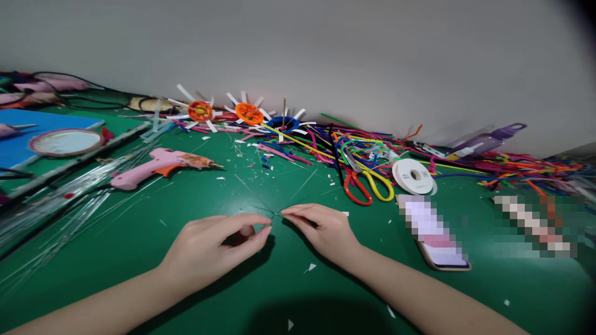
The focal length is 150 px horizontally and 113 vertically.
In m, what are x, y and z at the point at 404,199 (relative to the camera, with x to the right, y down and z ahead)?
(0.228, 0.095, 0.325)

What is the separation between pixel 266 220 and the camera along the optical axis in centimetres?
17.1

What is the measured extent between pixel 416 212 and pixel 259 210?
344 millimetres

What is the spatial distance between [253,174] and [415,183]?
38.0cm

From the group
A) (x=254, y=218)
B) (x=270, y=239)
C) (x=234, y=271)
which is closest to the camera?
(x=254, y=218)

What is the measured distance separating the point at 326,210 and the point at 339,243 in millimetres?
52

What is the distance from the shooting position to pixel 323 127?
45.3 centimetres

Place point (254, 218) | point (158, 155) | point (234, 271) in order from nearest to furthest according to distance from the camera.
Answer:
point (254, 218)
point (234, 271)
point (158, 155)

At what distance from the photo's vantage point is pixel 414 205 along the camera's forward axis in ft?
1.08

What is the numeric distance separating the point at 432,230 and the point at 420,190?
123mm

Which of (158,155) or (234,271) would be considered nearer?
(234,271)

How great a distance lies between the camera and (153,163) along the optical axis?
25.5 centimetres

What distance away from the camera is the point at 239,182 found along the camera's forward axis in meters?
0.28

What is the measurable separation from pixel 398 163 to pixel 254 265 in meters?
0.40

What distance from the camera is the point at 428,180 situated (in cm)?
37.4

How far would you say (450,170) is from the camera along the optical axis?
46.8 centimetres

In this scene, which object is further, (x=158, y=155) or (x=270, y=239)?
(x=158, y=155)

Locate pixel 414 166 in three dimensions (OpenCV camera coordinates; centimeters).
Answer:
(29.0, -0.1, 37.7)

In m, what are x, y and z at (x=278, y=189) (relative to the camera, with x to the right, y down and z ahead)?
(-0.048, 0.058, 0.285)

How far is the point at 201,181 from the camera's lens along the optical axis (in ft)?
0.89

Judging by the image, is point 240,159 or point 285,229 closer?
point 285,229

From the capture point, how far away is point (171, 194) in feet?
0.80

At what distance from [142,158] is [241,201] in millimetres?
229
